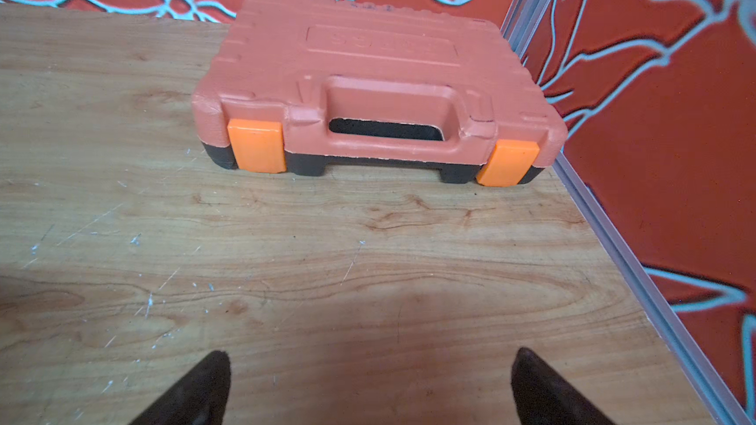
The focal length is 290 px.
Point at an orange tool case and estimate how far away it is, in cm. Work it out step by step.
Position in the image: (331, 81)
Endpoints: (205, 75), (558, 113)
Size in the image = √((558 − 205)² + (113 − 75)²) = 355 px
Real size ≈ 26.4 cm
Distance from the camera = focal length × real size ÷ size in the image = 290 × 26.4 ÷ 355 = 21.6 cm
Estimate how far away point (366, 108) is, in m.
0.232
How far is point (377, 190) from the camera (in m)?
0.236
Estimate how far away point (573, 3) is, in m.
0.339
